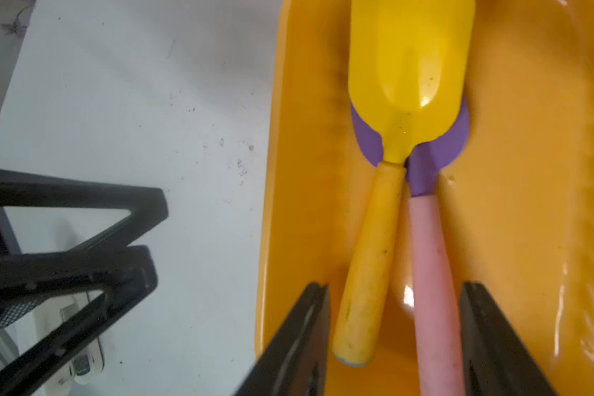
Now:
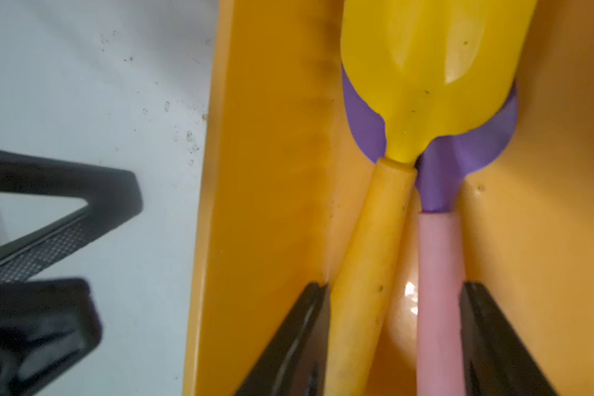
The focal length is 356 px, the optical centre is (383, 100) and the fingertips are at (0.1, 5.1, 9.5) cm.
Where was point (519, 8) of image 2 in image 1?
[457, 54]
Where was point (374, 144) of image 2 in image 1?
[375, 152]
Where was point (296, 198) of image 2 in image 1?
[322, 196]
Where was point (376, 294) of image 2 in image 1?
[382, 256]
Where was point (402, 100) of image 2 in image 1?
[392, 120]
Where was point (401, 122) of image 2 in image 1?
[393, 136]
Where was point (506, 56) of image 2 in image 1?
[456, 86]
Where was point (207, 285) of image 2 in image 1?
[266, 246]
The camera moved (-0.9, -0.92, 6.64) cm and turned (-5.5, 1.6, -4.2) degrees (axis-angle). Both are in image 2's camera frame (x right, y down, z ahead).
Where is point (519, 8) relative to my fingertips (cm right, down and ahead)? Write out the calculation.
In image 1: (457, 54)
Lens distortion: small
Corrected for the turn = (457, 54) rotated by (5.5, -1.6, 4.2) degrees = (452, 24)
Shift in x = 452 - 519 = -67 px
Pixels from centre = 452 - 383 = 69 px
Depth = (focal length × move right - pixels from centre × move ahead) / shift = (356 × (-0.9) - 69 × 6.64) / (-67) = (-320.4 - 458.16) / (-67) = -778.56 / (-67) = 11.6 cm
Right of the camera ≈ 4.4 cm
Down from the camera ≈ -2.8 cm
Offset = (right, down, depth) - fingertips = (4.4, -2.8, 11.6) - (0.1, 5.1, 9.5) = (4.3, -7.9, 2.1) cm
Between the fingers? no
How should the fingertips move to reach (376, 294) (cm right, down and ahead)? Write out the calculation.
In image 1: (382, 256)
Lens distortion: small
Corrected for the turn = (382, 256) rotated by (5.5, -1.6, 4.2) degrees = (362, 216)
Shift in y = 216 - 294 = -78 px
Pixels from centre = 216 - 100 = 116 px
Depth = (focal length × move down - pixels from centre × move ahead) / shift = (356 × (-0.92) - 116 × 6.64) / (-78) = (-327.52 - 770.24) / (-78) = -1097.76 / (-78) = 14.1 cm
Right of the camera ≈ -0.3 cm
Down from the camera ≈ 7.2 cm
Offset = (right, down, depth) - fingertips = (-0.3, 7.2, 14.1) - (0.1, 5.1, 9.5) = (-0.4, 2.1, 4.6) cm
Between the fingers? no
